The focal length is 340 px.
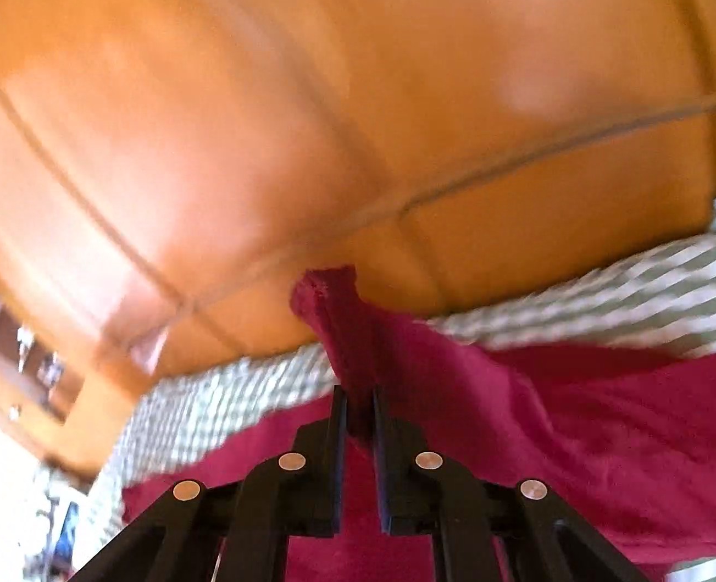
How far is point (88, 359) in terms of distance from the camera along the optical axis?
89.9 centimetres

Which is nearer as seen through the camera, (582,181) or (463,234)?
(582,181)

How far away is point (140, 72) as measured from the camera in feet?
0.845

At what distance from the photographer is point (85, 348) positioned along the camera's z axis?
0.829 meters

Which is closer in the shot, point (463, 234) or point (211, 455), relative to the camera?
point (463, 234)

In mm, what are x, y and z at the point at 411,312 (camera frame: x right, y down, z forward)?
(72, 29, 448)

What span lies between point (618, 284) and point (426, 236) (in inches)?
8.38

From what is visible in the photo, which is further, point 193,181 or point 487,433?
point 193,181

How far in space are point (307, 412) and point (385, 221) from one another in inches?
9.08

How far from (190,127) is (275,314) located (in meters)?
0.300

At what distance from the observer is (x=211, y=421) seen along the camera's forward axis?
508 millimetres

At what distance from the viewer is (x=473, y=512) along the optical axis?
5.4 centimetres

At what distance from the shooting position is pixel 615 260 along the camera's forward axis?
1.029 feet

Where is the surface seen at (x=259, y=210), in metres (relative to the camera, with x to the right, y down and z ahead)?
(-0.115, -0.095, 0.378)

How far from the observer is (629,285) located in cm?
25.0

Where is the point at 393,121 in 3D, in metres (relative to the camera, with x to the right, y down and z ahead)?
(0.032, -0.154, 0.278)

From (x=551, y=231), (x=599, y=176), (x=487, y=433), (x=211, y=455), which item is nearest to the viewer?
(x=487, y=433)

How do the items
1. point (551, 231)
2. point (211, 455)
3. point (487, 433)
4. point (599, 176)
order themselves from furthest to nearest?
point (211, 455) → point (551, 231) → point (599, 176) → point (487, 433)

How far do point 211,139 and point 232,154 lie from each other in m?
0.030

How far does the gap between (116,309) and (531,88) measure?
2.622ft

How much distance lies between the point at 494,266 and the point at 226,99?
1.120 ft

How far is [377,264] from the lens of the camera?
0.403m

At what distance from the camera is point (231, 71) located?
0.260m
